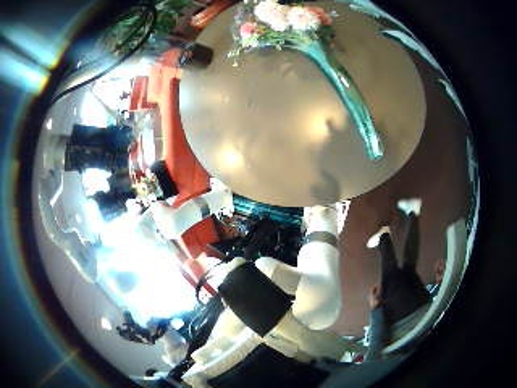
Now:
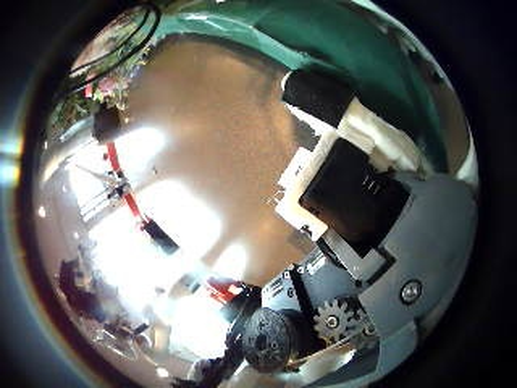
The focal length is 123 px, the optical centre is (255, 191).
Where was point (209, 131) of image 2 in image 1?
[308, 102]
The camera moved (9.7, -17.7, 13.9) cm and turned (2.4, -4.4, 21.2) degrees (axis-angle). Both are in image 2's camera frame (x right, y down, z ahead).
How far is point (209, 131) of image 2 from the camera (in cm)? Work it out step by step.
In image 1: (308, 102)
Lens distortion: too large to triangulate
Depth by eye ~ 9.2 cm
